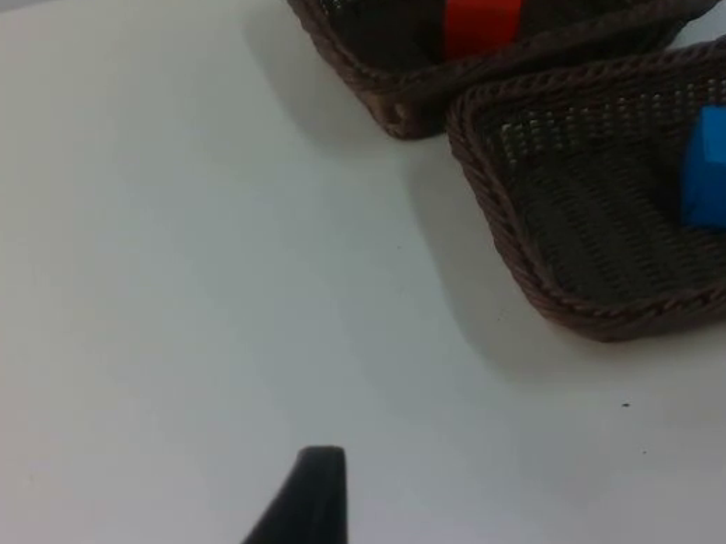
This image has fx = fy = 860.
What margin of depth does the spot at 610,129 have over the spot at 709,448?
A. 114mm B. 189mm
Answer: A
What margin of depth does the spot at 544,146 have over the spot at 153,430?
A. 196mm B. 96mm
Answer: B
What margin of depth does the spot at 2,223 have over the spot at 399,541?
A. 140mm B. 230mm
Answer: A
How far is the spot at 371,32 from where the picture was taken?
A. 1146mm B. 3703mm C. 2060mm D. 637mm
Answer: D
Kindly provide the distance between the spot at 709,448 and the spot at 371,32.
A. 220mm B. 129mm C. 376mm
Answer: C
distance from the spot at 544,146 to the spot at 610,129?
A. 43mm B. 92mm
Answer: A
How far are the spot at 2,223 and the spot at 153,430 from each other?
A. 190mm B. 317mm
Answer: A
